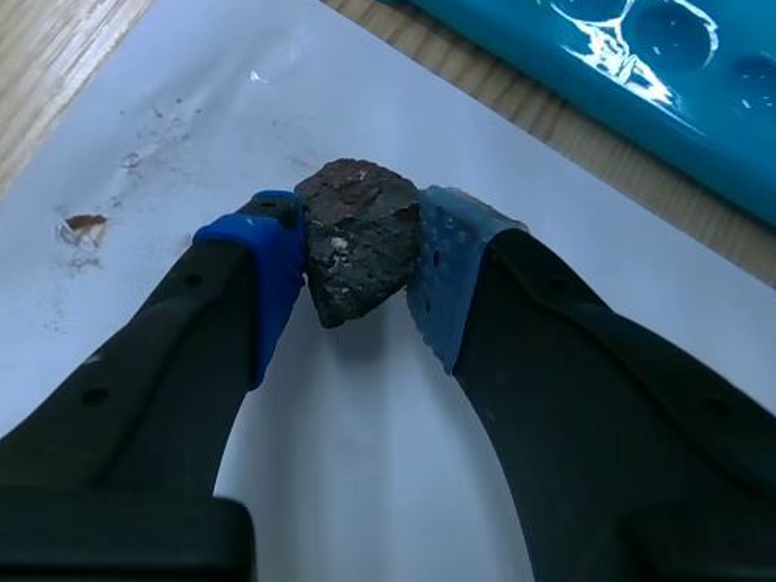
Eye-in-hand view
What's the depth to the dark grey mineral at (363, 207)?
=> 129mm
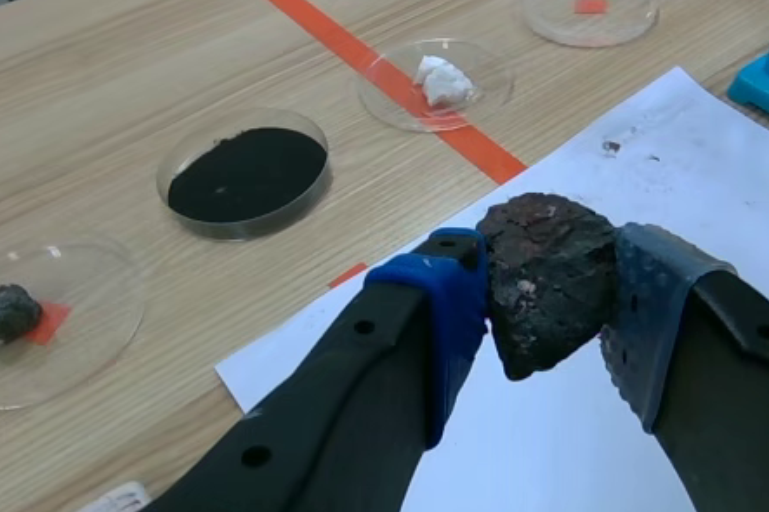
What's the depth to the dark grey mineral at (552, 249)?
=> 139mm
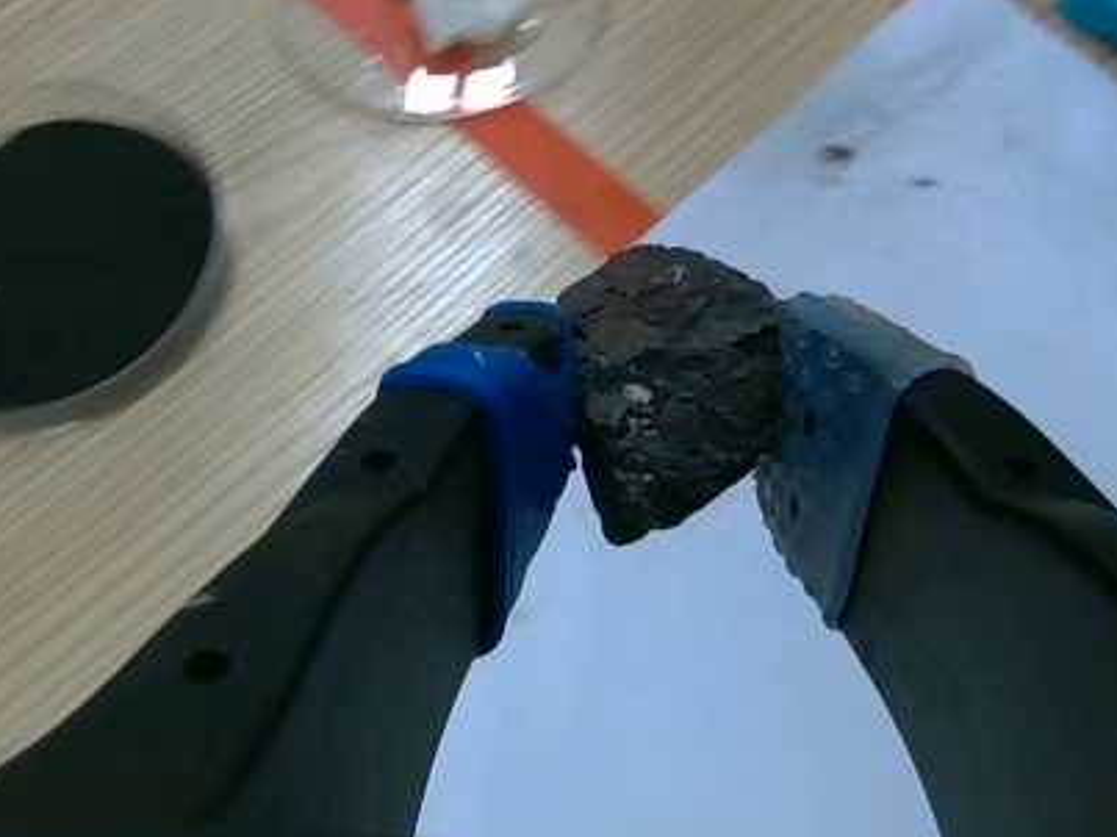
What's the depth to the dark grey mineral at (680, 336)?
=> 136mm
